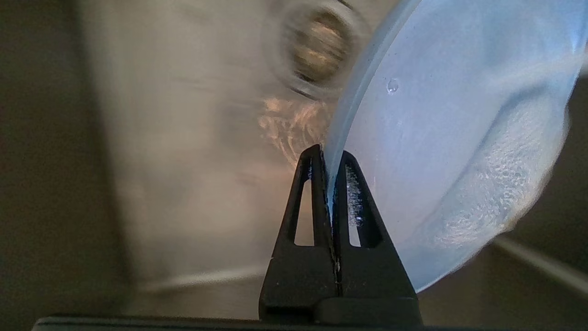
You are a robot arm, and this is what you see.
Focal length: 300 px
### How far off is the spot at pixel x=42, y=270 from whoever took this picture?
Roughly 21.1 cm

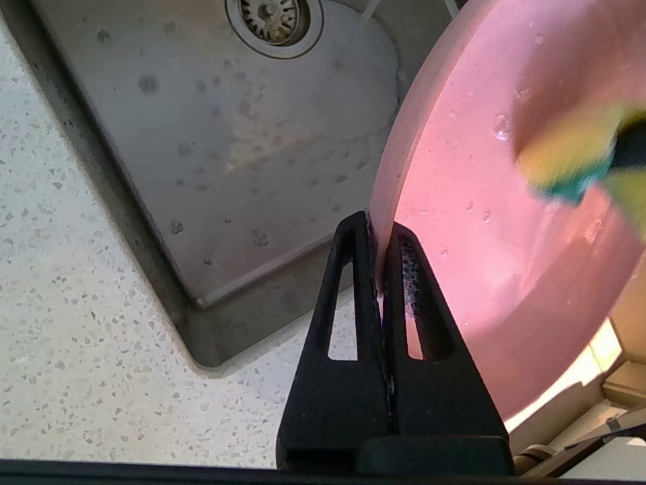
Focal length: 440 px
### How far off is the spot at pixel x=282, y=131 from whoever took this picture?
Roughly 51.3 cm

